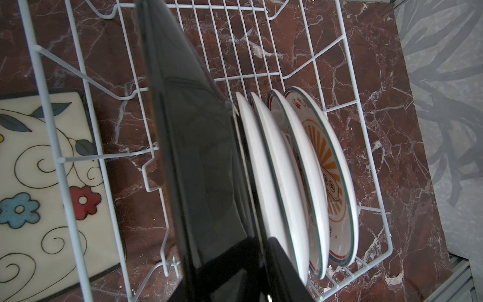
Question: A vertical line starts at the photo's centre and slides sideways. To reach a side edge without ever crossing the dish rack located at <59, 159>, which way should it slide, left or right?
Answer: Right.

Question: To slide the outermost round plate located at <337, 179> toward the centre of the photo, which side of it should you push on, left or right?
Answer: Right.

